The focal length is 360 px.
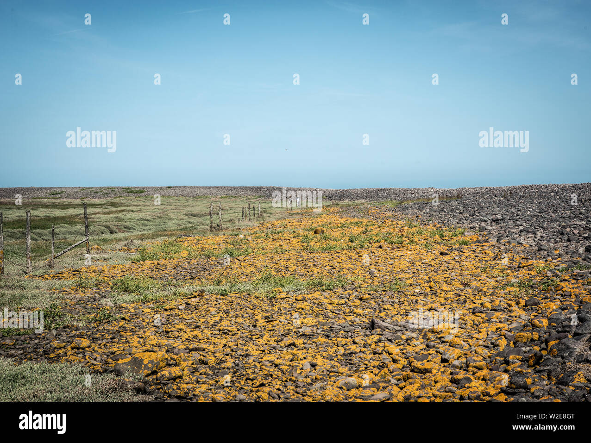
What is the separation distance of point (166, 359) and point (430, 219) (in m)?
24.5

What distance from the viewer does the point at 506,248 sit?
1610 cm

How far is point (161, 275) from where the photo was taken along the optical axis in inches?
646

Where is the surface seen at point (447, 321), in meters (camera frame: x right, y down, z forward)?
(4.02, 2.63, 9.48)

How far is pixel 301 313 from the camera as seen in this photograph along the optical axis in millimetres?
10983

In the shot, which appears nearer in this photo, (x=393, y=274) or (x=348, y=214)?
(x=393, y=274)

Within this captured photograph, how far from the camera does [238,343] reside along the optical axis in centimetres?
899

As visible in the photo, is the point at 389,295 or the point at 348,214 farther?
the point at 348,214

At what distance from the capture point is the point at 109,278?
51.8ft

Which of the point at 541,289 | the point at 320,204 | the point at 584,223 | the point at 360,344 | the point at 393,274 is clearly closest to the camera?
the point at 360,344

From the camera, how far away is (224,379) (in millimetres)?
7204

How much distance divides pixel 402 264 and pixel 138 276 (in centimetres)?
1178

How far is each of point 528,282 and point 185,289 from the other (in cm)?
1184

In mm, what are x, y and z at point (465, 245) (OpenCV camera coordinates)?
(8675, 1210, 18308)

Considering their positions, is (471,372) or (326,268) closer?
(471,372)

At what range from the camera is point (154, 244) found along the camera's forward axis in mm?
24382

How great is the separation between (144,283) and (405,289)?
10.1m

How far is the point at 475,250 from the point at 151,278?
14.8m

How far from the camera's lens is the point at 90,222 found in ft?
131

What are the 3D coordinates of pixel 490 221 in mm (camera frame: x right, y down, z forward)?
(12491, -25, 22918)

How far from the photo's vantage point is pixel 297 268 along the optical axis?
16.5 m

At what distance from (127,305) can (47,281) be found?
5810mm

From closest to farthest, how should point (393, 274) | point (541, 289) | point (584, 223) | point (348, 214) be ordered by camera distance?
1. point (541, 289)
2. point (393, 274)
3. point (584, 223)
4. point (348, 214)
